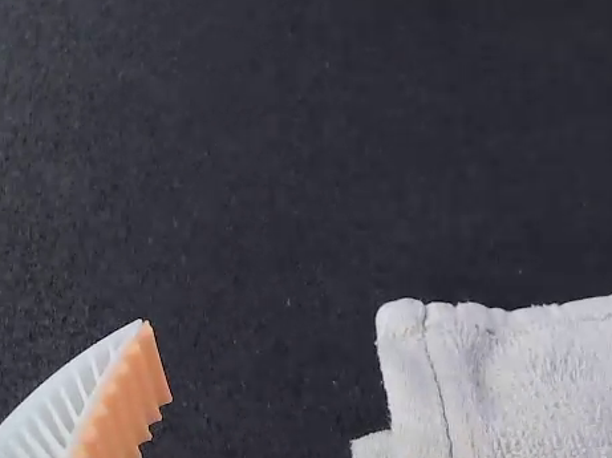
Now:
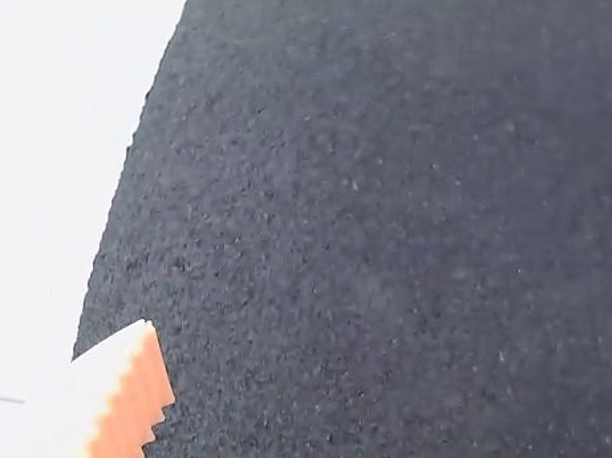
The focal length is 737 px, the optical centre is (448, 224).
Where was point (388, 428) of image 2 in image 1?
[74, 314]
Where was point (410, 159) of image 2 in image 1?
[101, 40]
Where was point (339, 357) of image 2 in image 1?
[32, 249]
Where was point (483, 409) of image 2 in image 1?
[158, 282]
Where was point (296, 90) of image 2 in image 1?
[14, 0]
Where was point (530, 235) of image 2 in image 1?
[207, 92]
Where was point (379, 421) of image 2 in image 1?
[66, 309]
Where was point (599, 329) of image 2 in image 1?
[276, 180]
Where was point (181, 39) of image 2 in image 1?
out of view
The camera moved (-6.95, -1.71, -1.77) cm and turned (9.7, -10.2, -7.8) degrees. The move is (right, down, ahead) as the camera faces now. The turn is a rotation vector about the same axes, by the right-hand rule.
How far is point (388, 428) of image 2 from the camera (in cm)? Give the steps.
In image 1: (74, 314)
Lens distortion: too large to triangulate
Depth by eye ≈ 24.1 cm
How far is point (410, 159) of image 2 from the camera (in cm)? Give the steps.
In image 1: (101, 40)
Lens distortion: too large to triangulate
Depth by eye ≈ 31.2 cm
